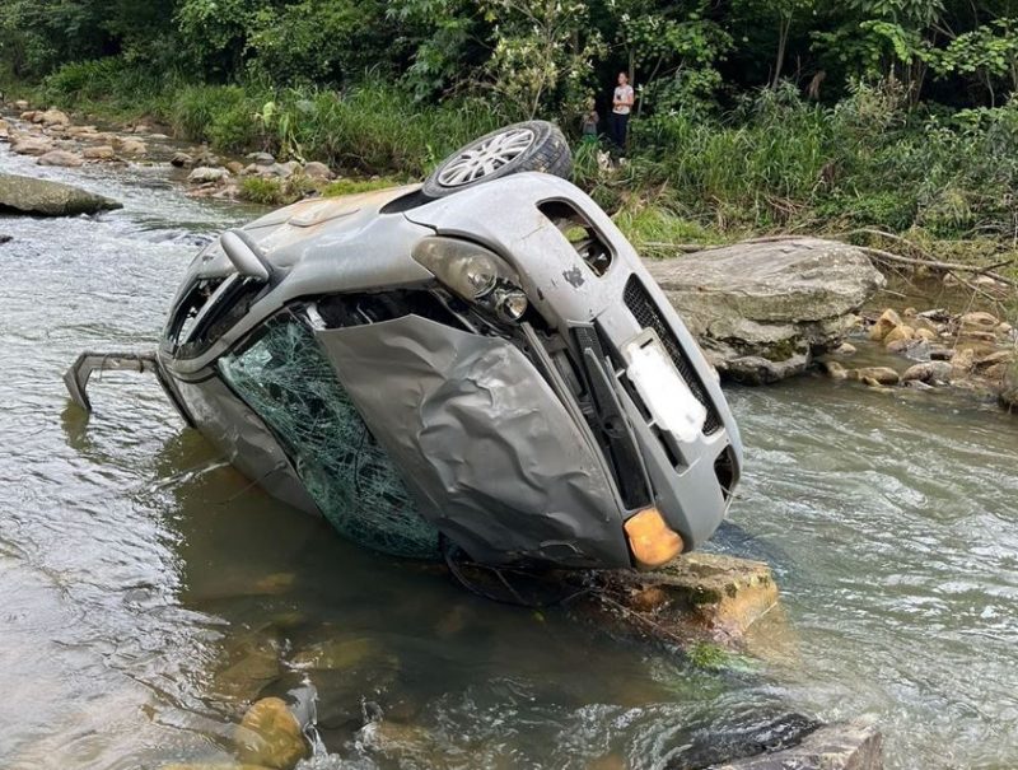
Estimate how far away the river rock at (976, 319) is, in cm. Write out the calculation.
Endpoints: (959, 317), (999, 323)
True size ≈ 36.3 cm
Size in the image = sqrt((999 - 959)^2 + (323 - 317)^2) = 40 px
Focal length ≈ 1020 px
Depth = focal length * true size / size in the image = 1020 * 36.3 / 40 = 925.6 cm
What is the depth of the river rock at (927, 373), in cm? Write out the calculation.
Endpoints: (902, 374), (952, 374)
True size ≈ 38.3 cm
Size in the image = 952 - 902 = 50 px
Depth = focal length * true size / size in the image = 1020 * 38.3 / 50 = 781.3 cm
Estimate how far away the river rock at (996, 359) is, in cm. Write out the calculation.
Endpoints: (974, 364), (1013, 353)
True size ≈ 31.6 cm
Size in the image = sqrt((1013 - 974)^2 + (364 - 353)^2) = 41 px
Depth = focal length * true size / size in the image = 1020 * 31.6 / 41 = 786.1 cm
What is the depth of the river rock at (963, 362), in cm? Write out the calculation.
Endpoints: (962, 347), (962, 376)
True size ≈ 22.5 cm
Size in the image = 376 - 347 = 29 px
Depth = focal length * true size / size in the image = 1020 * 22.5 / 29 = 791.4 cm
